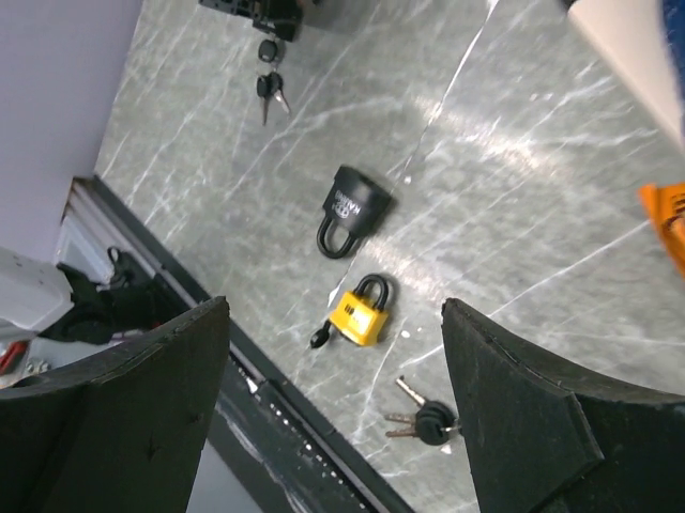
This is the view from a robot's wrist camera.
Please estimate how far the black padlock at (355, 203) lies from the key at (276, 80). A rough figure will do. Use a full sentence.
The segment joining the black padlock at (355, 203) and the key at (276, 80) has a length of 0.19 meters.
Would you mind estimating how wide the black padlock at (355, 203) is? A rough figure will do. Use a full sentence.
The span of the black padlock at (355, 203) from edge to edge is 0.05 meters.
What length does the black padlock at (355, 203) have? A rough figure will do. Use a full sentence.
Physically, the black padlock at (355, 203) is about 0.09 meters in length.
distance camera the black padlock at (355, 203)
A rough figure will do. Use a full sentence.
The z-distance from the camera to the black padlock at (355, 203) is 0.39 meters.
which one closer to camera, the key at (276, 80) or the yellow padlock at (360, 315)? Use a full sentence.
Of the key at (276, 80) and the yellow padlock at (360, 315), nearest the camera position is the yellow padlock.
